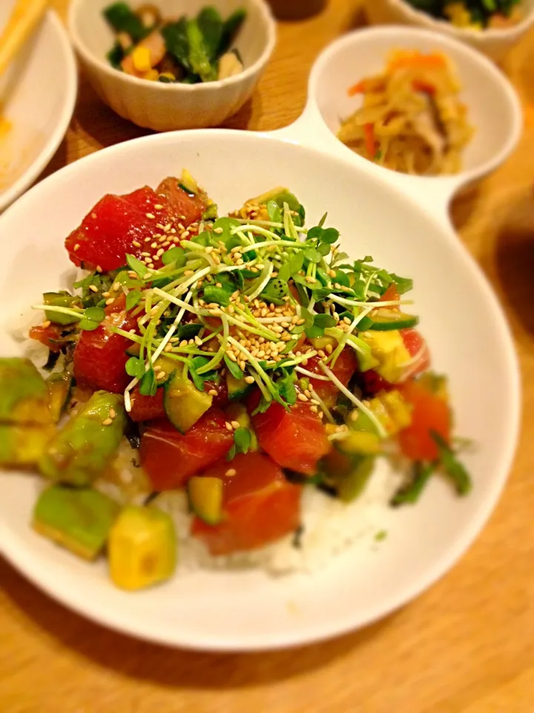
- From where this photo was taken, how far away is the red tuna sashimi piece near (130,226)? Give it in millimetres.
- 271 millimetres
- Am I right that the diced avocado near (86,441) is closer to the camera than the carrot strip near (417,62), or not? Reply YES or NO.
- YES
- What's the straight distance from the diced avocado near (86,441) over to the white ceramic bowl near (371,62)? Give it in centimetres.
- 22.3 centimetres
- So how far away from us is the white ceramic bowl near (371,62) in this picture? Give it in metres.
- 0.366 metres
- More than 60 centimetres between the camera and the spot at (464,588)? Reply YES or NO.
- NO
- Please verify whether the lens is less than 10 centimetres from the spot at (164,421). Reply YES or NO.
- NO
